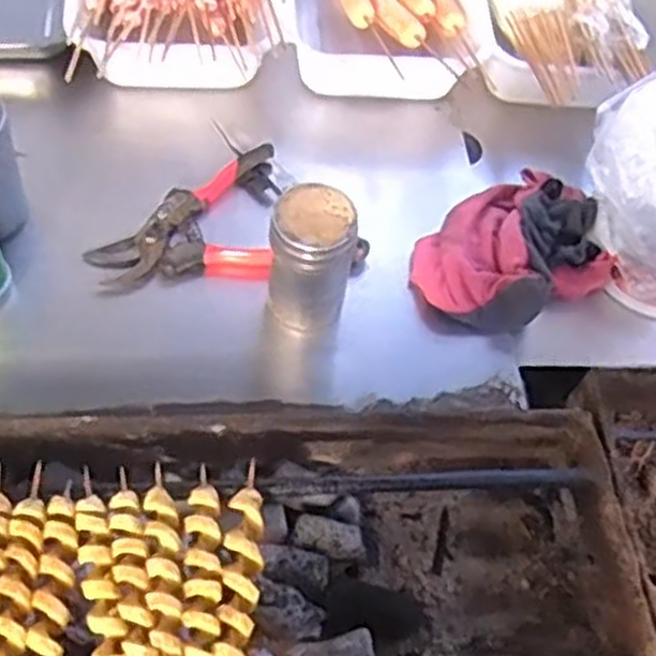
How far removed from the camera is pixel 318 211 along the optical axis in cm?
61.1

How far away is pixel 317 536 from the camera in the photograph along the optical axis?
63.5 cm

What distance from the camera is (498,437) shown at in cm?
65.5

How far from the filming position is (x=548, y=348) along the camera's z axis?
73.2 centimetres

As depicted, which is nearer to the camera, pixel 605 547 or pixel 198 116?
pixel 605 547

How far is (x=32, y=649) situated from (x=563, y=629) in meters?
0.38

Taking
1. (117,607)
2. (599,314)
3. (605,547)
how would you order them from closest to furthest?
1. (117,607)
2. (605,547)
3. (599,314)

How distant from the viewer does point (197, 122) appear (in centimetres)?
80.3

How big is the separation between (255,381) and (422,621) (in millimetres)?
228

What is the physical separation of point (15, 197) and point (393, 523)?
1.348 feet

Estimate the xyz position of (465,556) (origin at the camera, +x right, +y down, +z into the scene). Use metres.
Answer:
(0.108, 0.179, 0.661)

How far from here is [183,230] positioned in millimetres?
722

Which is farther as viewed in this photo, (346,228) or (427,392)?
(427,392)

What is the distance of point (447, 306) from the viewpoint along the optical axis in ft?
2.30

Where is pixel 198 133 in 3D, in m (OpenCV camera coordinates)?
(-0.123, -0.186, 0.801)

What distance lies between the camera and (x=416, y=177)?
85.1 centimetres

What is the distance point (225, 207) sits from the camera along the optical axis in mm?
741

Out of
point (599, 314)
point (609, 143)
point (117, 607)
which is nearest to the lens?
point (117, 607)

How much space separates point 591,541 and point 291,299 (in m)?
0.29

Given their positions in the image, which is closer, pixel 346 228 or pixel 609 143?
pixel 346 228

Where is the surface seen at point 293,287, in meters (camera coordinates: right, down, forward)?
(-0.027, -0.031, 0.654)

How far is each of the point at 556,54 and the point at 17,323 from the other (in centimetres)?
54.6

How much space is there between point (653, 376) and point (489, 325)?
138mm
